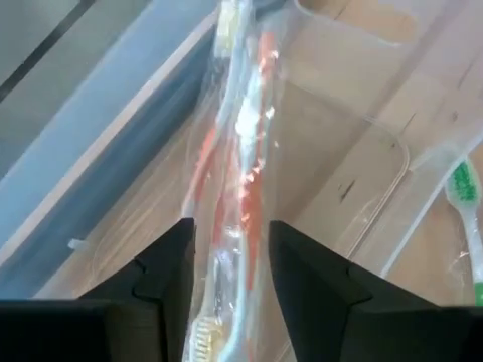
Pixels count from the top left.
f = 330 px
> What is the full left/right, up/down, forward/back move of the jaws toward the orange toothbrush at <247, 131>? Measure in inches. Positive means right and up and forward.
+0, +1, +2
> How far is the green toothbrush at <469, 221> from the end effector fingertips? Measure in inches.
5
